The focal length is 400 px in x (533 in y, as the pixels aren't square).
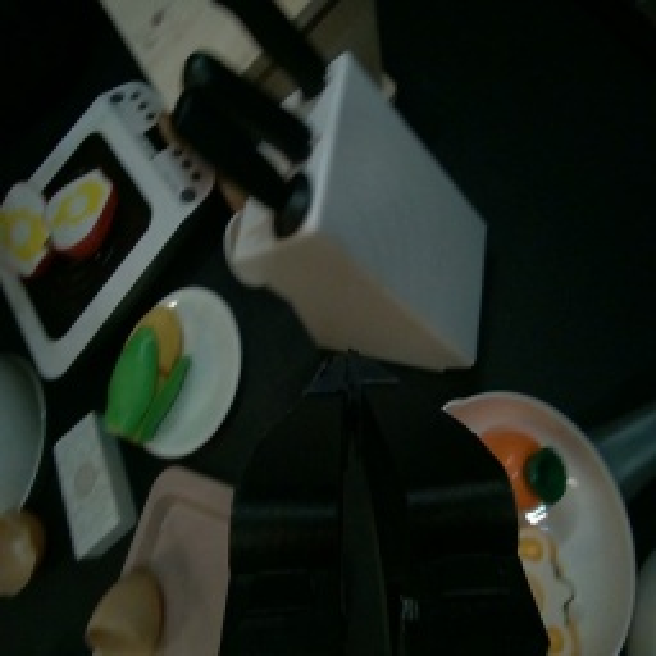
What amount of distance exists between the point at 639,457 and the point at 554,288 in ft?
0.266

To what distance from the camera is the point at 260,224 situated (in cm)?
17.8

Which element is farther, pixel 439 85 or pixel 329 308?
pixel 439 85

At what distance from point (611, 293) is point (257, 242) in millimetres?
206

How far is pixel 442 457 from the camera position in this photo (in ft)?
0.271

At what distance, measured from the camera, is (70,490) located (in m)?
0.280

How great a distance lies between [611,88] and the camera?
270mm

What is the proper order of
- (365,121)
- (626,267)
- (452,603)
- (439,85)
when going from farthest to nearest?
(439,85)
(626,267)
(365,121)
(452,603)

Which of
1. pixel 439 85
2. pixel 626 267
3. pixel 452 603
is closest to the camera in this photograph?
pixel 452 603

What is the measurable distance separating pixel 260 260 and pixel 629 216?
0.225 m

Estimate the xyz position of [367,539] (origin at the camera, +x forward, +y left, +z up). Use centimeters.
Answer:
(23.5, -2.2, -9.4)

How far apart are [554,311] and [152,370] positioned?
0.254 meters

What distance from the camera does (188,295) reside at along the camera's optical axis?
0.991 feet

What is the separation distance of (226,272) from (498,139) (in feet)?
0.687

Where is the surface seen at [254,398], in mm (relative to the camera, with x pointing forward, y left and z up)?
(273, 51, -37)

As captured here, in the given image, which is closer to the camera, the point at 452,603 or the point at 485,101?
the point at 452,603

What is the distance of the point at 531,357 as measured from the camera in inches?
9.28

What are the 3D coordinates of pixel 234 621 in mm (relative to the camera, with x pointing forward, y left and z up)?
(66, 16, -37)

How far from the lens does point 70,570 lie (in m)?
0.281

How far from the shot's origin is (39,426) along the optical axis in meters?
0.319

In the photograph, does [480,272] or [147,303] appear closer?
[480,272]

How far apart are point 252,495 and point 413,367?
19.2 centimetres

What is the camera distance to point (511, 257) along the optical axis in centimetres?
25.5
